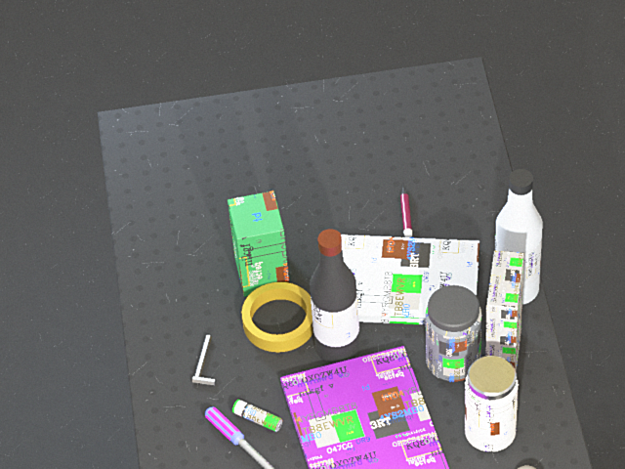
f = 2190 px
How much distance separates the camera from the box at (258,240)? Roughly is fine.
About 2.9 metres from the camera.
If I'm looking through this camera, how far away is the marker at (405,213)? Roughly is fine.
Close to 3.0 metres.
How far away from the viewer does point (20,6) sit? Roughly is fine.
Roughly 4.2 metres.
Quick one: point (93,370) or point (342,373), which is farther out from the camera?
Point (93,370) is further.
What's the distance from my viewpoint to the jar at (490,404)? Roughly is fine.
It's about 2.7 metres away.
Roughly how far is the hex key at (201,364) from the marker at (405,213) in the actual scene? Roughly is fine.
That's roughly 0.4 metres.
